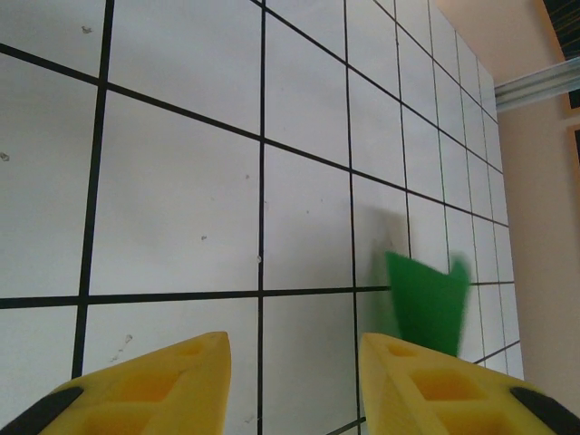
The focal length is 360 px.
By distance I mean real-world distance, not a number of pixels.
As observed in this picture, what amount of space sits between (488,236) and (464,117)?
0.623 ft

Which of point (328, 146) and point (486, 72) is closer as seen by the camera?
point (328, 146)

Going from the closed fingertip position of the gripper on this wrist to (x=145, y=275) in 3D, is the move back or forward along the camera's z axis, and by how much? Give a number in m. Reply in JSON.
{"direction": "forward", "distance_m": 0.078}

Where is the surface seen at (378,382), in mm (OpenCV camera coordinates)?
(19, 35, 76)

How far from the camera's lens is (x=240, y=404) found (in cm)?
20.1

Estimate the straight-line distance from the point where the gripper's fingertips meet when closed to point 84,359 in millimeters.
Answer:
107

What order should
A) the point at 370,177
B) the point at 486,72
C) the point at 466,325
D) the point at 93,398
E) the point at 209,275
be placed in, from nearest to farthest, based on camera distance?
the point at 93,398 < the point at 209,275 < the point at 370,177 < the point at 466,325 < the point at 486,72

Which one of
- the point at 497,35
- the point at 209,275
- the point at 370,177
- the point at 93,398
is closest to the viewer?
the point at 93,398

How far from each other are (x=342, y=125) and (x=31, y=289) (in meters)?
0.247

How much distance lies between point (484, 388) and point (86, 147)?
17.1cm

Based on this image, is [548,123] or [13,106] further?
[548,123]

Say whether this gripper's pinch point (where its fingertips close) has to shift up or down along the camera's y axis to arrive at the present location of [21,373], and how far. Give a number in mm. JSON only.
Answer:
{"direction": "down", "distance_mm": 24}

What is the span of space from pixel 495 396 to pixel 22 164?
0.565 ft

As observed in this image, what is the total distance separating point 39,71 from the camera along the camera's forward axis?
15.1 centimetres

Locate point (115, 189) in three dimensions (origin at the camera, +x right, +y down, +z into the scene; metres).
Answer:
(-0.081, -0.014, 0.167)

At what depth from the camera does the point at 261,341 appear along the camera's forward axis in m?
0.217

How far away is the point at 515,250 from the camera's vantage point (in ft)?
2.249

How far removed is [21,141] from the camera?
143 mm

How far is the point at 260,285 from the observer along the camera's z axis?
0.729 ft

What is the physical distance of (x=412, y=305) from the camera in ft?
0.985

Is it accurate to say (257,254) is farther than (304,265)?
No

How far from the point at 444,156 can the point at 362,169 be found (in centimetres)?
20.5

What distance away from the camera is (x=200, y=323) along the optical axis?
19.0 centimetres

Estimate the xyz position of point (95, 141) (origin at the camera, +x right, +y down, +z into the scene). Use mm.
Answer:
(-89, -36, 163)

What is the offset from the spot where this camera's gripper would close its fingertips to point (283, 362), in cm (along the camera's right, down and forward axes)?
(-0.5, 5.7, 13.4)

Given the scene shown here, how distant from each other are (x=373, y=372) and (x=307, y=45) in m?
0.268

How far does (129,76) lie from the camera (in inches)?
7.02
